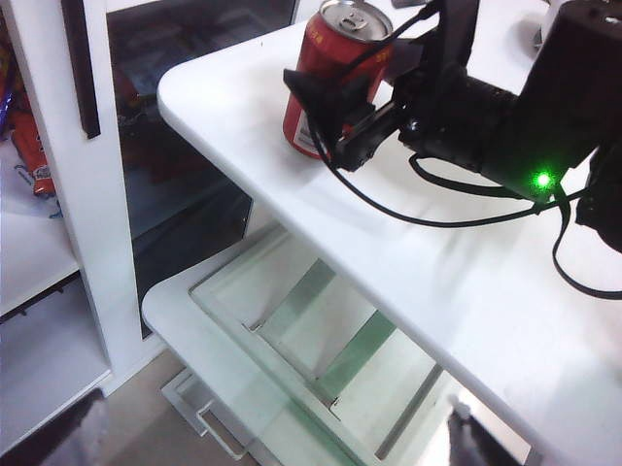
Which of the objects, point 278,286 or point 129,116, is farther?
point 278,286

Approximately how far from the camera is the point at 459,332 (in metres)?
0.309

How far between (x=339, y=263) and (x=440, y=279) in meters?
0.078

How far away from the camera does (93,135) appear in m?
0.411

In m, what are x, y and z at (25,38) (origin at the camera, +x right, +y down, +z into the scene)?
(-0.209, -0.140, 0.313)

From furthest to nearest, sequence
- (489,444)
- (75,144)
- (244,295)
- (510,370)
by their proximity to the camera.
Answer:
(244,295) > (75,144) > (510,370) > (489,444)

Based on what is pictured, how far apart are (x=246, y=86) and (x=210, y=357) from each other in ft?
1.345

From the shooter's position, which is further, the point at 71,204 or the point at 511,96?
the point at 71,204

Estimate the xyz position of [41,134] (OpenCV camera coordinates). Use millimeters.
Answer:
(-246, -88, 392)

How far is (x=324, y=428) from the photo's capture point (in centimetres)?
62.3

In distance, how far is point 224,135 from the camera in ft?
1.199

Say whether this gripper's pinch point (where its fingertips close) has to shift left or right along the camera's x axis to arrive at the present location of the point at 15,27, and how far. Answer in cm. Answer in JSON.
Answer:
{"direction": "left", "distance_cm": 20.2}

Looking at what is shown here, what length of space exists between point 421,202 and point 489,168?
0.101 meters

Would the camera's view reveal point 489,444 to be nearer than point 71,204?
Yes

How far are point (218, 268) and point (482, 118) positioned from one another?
1.817 feet

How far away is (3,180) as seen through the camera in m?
0.593

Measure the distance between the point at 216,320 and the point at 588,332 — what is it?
19.77 inches

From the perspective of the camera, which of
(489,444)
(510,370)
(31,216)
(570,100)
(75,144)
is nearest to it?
(489,444)

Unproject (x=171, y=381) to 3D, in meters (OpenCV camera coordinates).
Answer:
(-0.329, 0.328, 0.988)

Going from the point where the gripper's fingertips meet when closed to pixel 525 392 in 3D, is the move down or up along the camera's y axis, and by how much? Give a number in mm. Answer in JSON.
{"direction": "down", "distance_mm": 67}

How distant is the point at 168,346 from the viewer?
0.655 m

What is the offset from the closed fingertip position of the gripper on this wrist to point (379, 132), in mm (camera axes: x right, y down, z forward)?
(48, -104, 191)

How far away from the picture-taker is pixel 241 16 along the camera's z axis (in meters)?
0.476

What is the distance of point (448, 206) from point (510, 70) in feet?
0.951

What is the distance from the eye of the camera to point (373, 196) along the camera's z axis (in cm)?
36.8

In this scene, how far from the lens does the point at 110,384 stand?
920 millimetres

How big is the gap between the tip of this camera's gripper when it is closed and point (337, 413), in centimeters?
58.6
